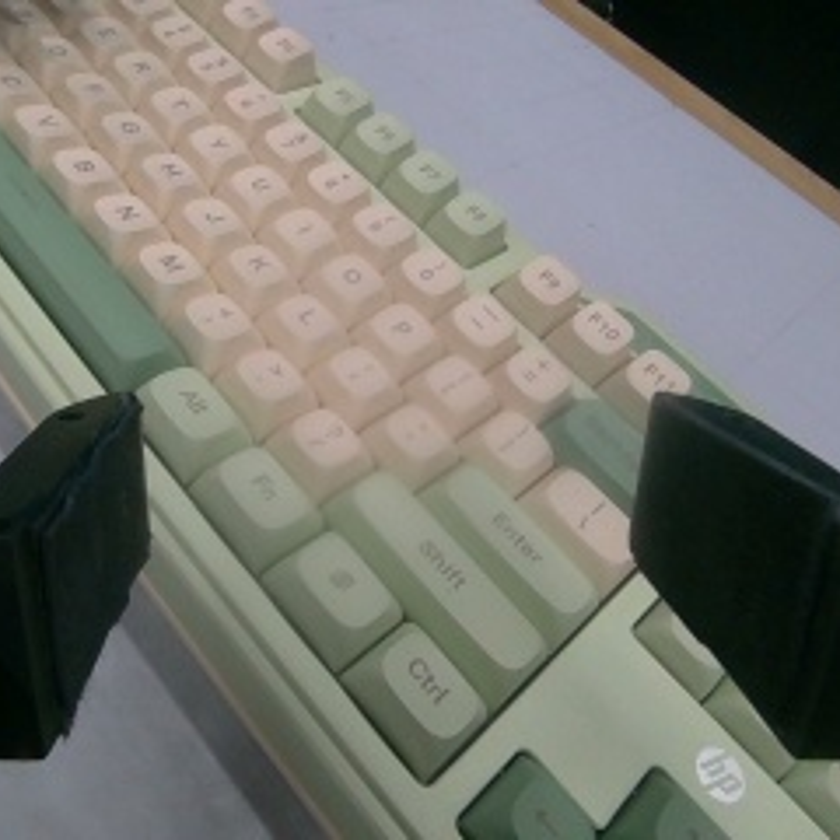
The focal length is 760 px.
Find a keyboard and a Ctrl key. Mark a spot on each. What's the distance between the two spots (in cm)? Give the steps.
Keyboard: pixel (190, 232), depth: about 18.7 cm
Ctrl key: pixel (411, 691), depth: about 13.2 cm
Difference across the image: about 10.5 cm
Depth difference = 18.7 - 13.2 = 5.5 cm
Straight-line distance = sqrt(difference across the image^2 + depth difference^2) = sqrt(10.5^2 + 5.5^2) = 11.9 cm
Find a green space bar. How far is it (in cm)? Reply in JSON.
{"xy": [106, 323], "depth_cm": 16.2}
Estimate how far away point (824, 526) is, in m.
0.070
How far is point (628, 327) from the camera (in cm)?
19.7
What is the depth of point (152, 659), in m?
0.151
